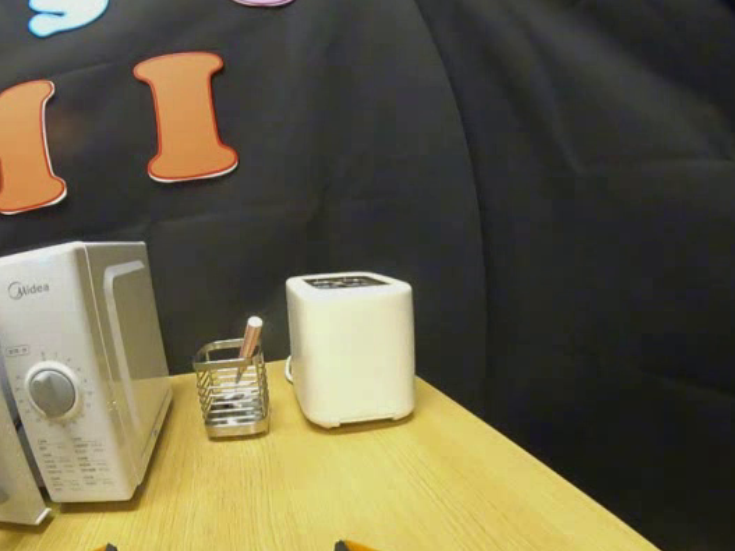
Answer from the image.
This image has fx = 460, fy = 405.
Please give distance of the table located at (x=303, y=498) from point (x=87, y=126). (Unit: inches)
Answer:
~30.8 in
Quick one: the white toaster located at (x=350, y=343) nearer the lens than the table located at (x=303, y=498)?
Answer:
no
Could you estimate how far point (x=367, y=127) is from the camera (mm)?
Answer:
Roughly 841 mm from the viewpoint.
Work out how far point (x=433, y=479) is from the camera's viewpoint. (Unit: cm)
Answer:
Estimated at 34.5 cm.
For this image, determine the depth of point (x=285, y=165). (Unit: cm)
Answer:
79.1 cm.
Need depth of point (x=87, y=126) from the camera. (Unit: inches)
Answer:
26.3 in, roughly.
